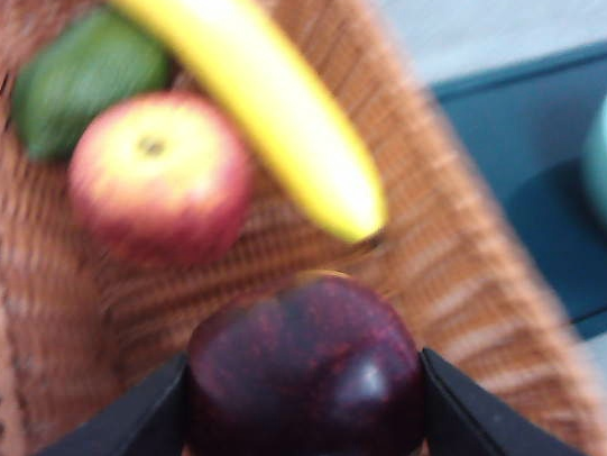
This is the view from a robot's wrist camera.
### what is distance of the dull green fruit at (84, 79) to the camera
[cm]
21.7 centimetres

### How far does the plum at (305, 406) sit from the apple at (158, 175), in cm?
11.6 centimetres

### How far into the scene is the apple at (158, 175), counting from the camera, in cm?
18.3 centimetres

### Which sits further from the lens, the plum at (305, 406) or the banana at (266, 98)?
the banana

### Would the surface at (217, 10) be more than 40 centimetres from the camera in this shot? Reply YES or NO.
NO

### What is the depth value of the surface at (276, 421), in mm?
92 millimetres

